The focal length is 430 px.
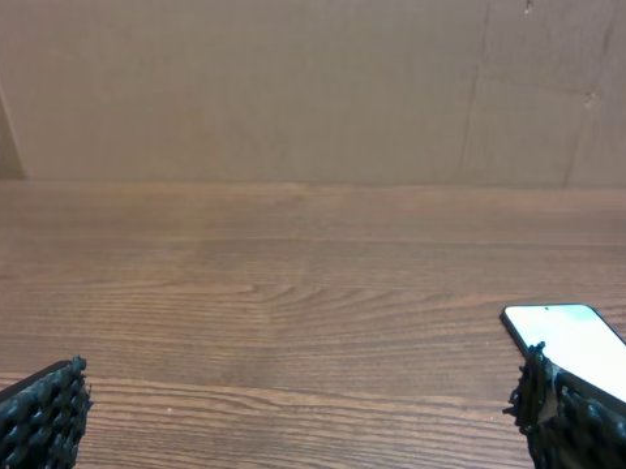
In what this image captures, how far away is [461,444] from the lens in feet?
0.868

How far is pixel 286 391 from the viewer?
0.298m

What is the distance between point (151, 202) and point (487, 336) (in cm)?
44.2

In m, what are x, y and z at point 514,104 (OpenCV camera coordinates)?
(0.260, -0.168, 0.562)

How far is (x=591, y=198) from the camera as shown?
1.839 feet

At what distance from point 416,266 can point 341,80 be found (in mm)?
273

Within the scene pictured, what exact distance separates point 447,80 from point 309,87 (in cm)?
17.7

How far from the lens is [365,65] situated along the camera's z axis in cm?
54.6

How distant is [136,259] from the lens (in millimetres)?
446

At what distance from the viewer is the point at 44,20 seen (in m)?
0.537

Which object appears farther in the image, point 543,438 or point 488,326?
point 488,326

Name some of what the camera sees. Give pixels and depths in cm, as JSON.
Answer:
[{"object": "brown wall", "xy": [264, 91], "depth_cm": 56.7}]

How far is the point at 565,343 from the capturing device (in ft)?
1.073

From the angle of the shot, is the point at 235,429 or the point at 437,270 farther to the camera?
the point at 437,270

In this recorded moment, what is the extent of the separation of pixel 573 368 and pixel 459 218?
0.243m

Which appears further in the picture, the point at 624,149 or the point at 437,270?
the point at 624,149

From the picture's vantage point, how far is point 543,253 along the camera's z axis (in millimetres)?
452

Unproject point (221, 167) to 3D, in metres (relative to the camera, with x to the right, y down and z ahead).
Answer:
(-0.138, -0.100, 0.625)
